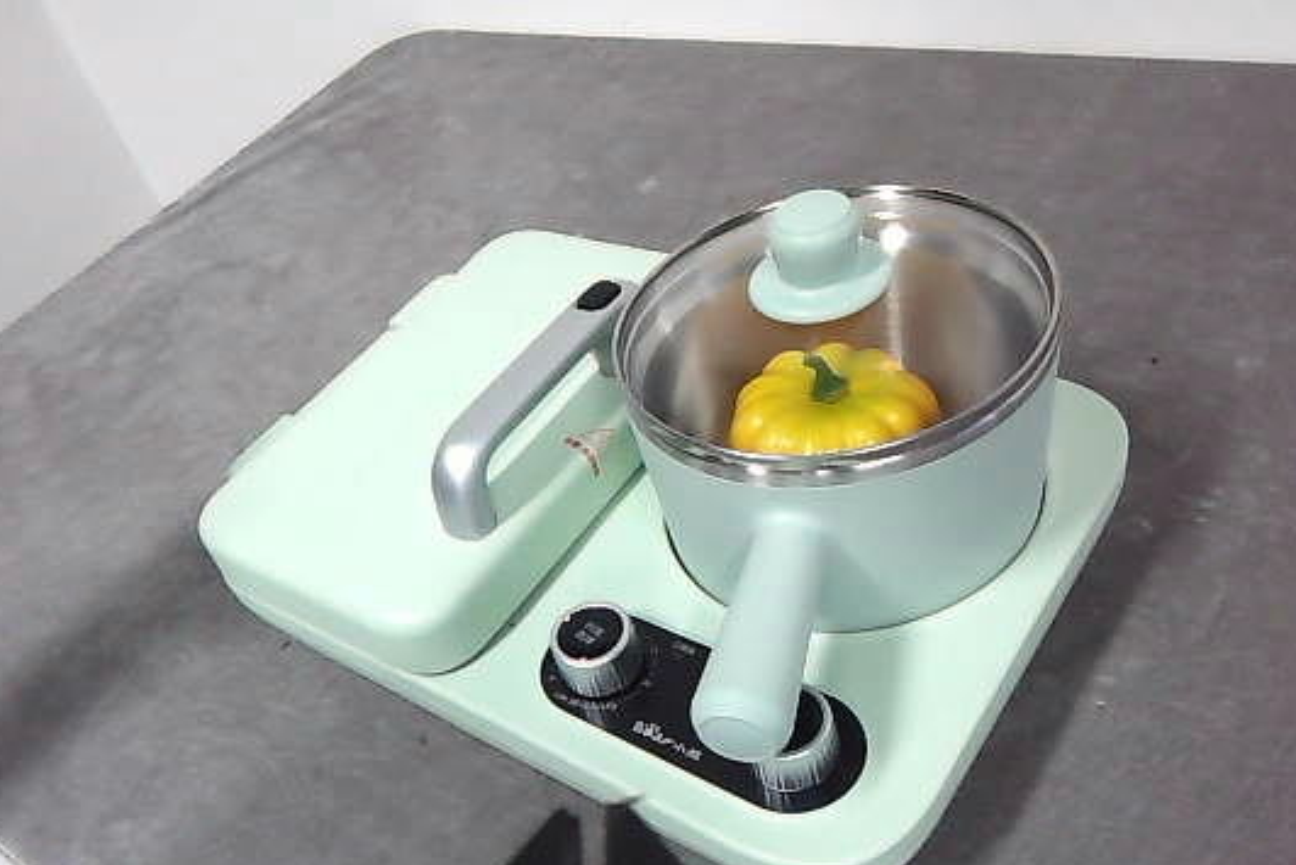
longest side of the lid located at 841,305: 0.153 m
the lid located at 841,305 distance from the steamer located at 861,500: 0.069 m
